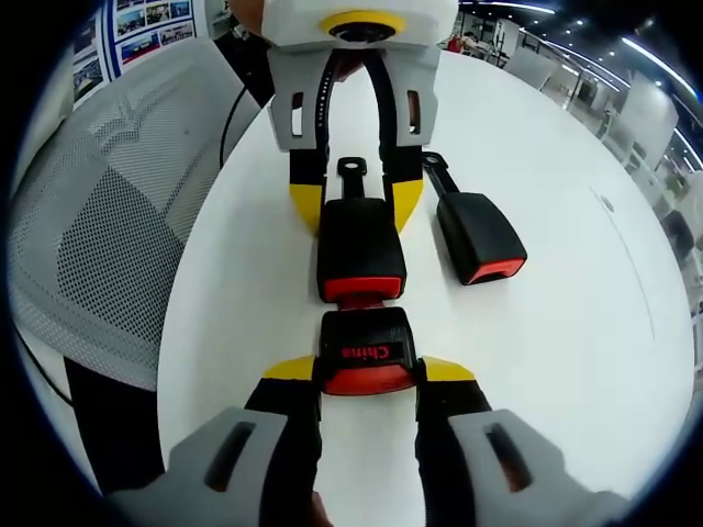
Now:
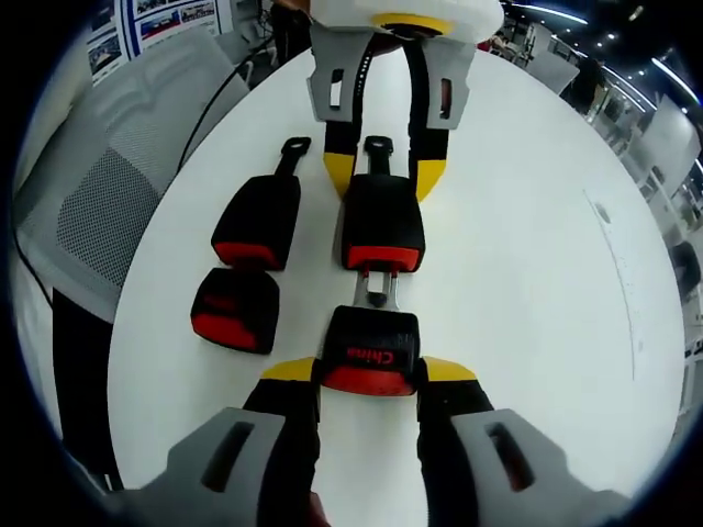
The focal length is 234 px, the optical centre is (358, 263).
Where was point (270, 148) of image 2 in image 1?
hidden
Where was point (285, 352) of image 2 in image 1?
hidden
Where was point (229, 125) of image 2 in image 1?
[251, 143]
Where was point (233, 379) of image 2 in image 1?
[369, 421]
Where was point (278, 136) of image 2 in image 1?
hidden
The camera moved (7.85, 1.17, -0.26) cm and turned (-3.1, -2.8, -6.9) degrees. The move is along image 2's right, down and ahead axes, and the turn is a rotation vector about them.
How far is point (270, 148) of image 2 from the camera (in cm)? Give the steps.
Same point in image 1: hidden, so can't triangulate
Depth by eye ≈ 22.1 cm
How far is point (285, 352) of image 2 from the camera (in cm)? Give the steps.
Same point in image 1: hidden, so can't triangulate
Depth by eye ≈ 12.7 cm
